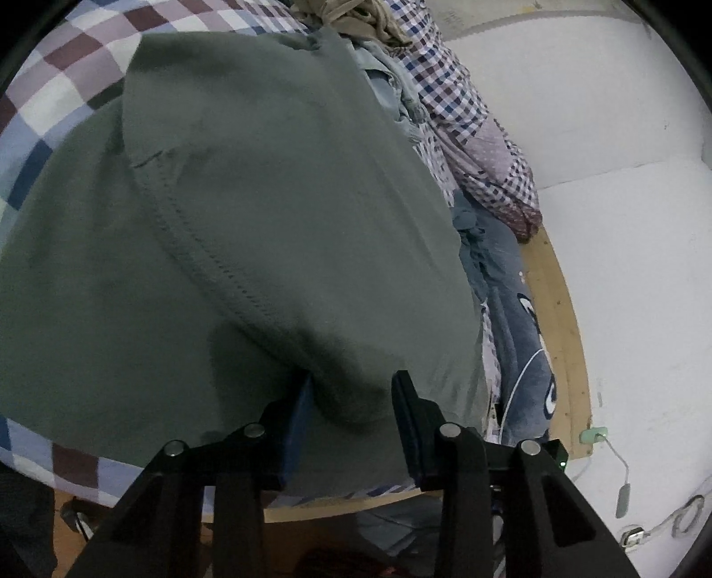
point [451, 415] depth (from camera) (mm):
229
camera-to-point [575, 361] distance (mm):
830
point [451, 415] / point [524, 170] distance (mm):
1201
depth order point [524, 170] vs point [299, 403] - farther:
point [524, 170]
depth reading for point [462, 186] (mm):
980
deeper object, point [487, 195] vs point [363, 190]:
point [487, 195]
measured distance point [299, 403] to point [575, 361] (mm):
1207
